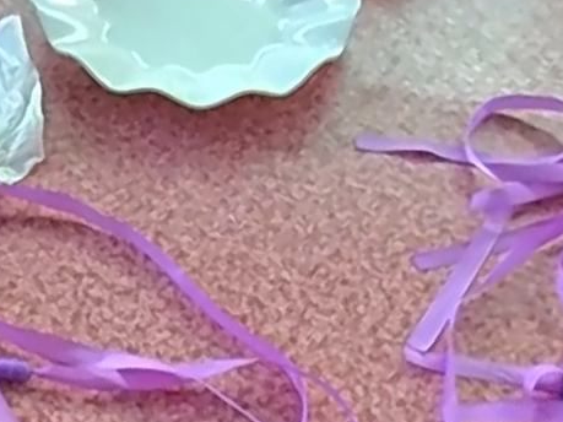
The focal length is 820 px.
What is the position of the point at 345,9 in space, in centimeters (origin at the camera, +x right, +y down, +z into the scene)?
(3.7, -11.8, 48.2)

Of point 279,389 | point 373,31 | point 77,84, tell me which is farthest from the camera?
point 373,31

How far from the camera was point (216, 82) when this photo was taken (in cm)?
44.4

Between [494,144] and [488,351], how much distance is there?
5.32 inches

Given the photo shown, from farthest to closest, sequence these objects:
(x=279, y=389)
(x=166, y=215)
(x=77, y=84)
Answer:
(x=77, y=84) > (x=166, y=215) > (x=279, y=389)

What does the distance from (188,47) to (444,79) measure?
0.152 metres

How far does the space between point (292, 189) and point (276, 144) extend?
0.107ft

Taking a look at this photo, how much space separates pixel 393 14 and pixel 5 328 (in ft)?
1.020

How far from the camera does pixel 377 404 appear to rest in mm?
358

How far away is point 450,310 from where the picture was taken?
0.390 metres

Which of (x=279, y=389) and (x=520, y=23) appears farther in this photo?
(x=520, y=23)

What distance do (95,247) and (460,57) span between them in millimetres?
256

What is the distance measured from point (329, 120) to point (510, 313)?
5.62 inches

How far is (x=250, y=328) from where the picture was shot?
37.2cm

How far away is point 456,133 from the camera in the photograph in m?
0.464

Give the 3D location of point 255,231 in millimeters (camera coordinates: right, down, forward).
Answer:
(-13, 10, 406)

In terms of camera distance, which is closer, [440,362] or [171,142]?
[440,362]

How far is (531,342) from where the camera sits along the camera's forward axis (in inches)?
15.24

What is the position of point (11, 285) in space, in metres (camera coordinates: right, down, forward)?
(-0.124, 0.034, 0.370)

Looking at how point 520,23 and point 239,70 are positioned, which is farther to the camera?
point 520,23

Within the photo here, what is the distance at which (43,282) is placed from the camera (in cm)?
37.2

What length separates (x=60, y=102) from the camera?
17.36 inches

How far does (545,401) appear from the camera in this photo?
361 millimetres
